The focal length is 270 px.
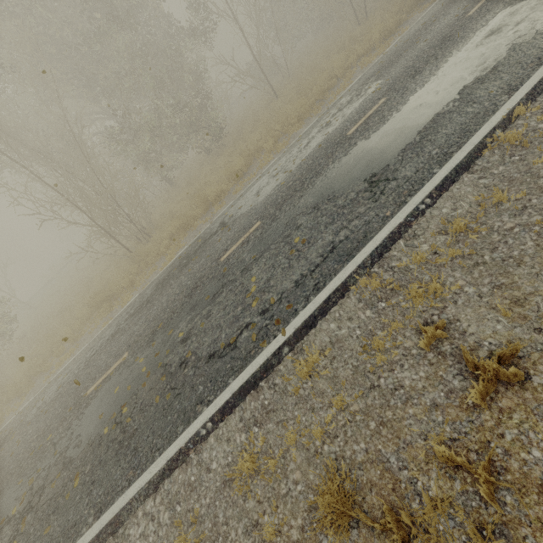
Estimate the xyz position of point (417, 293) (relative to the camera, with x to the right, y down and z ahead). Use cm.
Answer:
(189, 28, 350)

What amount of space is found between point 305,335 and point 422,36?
1106 centimetres

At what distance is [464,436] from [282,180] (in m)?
7.50

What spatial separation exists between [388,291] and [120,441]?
549 centimetres

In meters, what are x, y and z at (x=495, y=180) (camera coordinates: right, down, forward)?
(3.31, -1.35, 4.02)

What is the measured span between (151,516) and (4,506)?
507 cm

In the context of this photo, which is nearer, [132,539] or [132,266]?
[132,539]

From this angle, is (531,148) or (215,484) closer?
(215,484)

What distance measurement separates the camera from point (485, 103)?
4.98 meters

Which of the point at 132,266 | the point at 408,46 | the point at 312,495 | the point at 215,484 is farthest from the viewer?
the point at 132,266

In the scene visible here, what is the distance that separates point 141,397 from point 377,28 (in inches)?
681

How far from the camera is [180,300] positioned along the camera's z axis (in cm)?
732

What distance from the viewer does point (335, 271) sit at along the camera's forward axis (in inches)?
181

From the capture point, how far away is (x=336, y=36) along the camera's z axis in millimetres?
21031

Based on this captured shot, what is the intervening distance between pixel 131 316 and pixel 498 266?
9.43 m

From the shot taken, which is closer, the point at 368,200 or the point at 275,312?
the point at 275,312

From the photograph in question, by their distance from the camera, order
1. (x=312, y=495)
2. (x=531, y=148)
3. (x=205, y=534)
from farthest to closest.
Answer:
(x=531, y=148), (x=205, y=534), (x=312, y=495)

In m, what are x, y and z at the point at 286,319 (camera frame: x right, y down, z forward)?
(0.25, 0.81, 4.56)

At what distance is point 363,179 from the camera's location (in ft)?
18.8

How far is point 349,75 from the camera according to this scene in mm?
12406

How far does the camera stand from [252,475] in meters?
3.41

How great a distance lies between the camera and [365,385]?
10.7 ft

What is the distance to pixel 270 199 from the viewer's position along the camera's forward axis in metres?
8.03
